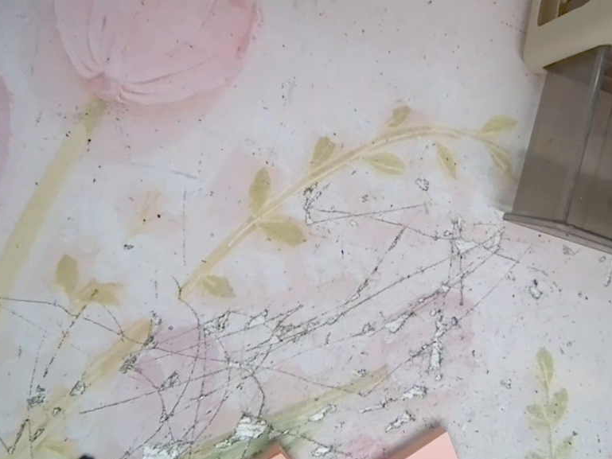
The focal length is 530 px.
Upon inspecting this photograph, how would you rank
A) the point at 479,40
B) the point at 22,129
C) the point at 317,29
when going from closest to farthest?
the point at 22,129 → the point at 317,29 → the point at 479,40

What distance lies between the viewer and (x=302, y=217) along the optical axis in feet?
1.103

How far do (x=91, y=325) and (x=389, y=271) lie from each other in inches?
7.00

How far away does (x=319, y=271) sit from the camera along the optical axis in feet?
1.113

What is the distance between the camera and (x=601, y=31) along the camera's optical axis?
0.280m

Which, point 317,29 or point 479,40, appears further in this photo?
point 479,40

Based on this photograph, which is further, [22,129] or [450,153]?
[450,153]

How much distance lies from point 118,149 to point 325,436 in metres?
0.205

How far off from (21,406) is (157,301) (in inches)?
3.30

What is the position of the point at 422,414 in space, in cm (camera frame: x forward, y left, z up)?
(35.6, -7.9, -11.4)

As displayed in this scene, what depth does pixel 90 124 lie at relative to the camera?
0.312 m

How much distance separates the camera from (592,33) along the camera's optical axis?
287 millimetres

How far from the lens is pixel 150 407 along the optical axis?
32.4 centimetres

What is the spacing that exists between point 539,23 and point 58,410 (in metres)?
0.367

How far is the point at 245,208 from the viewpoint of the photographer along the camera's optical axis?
1.081ft

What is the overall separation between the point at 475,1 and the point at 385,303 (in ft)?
0.666

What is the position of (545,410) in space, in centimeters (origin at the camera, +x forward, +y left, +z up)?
(37.4, -17.2, -12.0)

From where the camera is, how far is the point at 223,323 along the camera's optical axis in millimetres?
330

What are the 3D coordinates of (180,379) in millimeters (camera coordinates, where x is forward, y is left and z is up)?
(326, 71, -81)

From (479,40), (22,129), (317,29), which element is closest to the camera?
(22,129)

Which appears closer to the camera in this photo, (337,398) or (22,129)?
(22,129)

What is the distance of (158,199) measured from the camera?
32.0cm

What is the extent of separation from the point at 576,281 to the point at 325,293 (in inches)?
7.40
